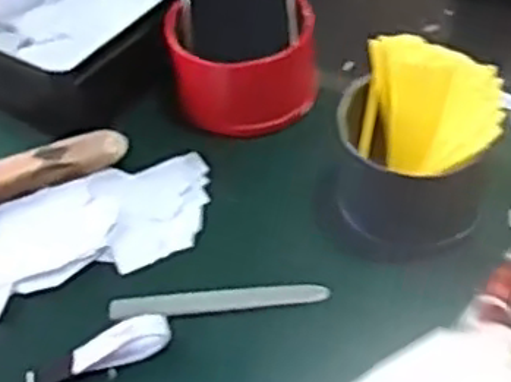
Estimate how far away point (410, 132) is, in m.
0.51
